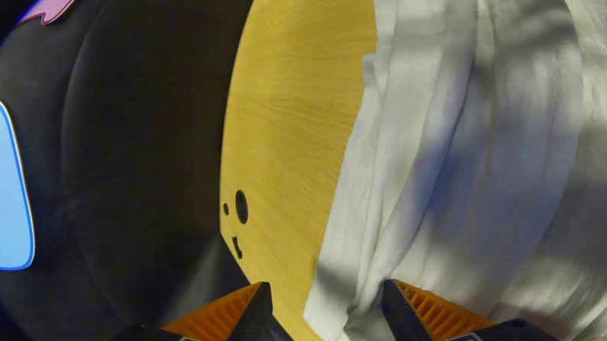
Operator: What distance is there between the spot at pixel (403,42) and the spot at pixel (340,108)?
(A) 368 mm
(B) 77 mm
(C) 169 mm
Robot: B
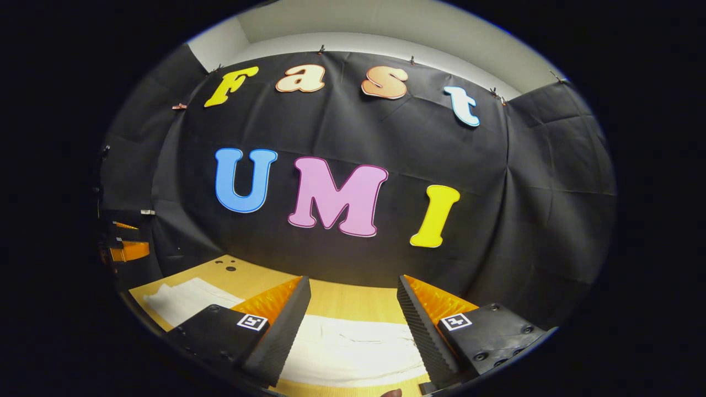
Operator: What distance is there between the spot at pixel (367,335) and the spot at pixel (326,98)?
(A) 1074 mm
(B) 636 mm
Robot: A
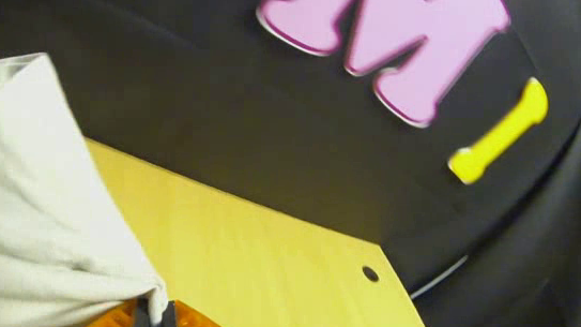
Operator: What distance is there between the spot at pixel (39,307) and the spot at pixel (172,193)?
(A) 258 mm
(B) 1378 mm
(C) 789 mm
(D) 451 mm
Robot: D
